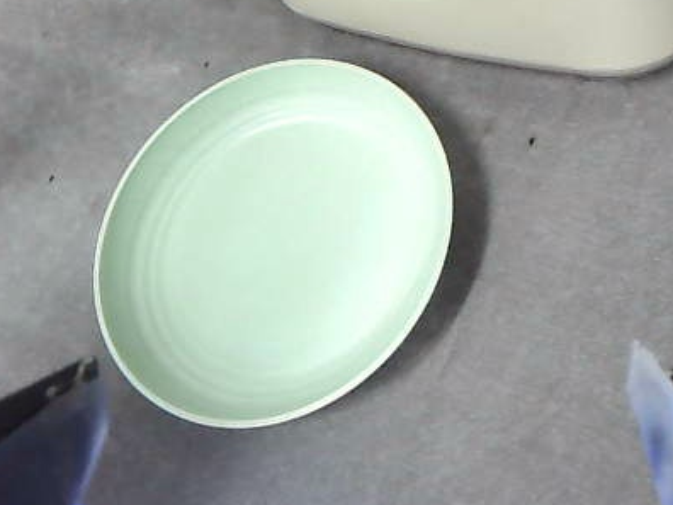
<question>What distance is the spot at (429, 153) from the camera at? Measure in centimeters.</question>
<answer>37.7</answer>
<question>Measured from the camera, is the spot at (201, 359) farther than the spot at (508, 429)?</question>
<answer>yes</answer>
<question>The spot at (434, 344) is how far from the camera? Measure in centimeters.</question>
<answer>36.4</answer>
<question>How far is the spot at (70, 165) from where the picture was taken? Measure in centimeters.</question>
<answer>49.6</answer>
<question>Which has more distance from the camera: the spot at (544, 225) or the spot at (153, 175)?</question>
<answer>spot at (153, 175)</answer>
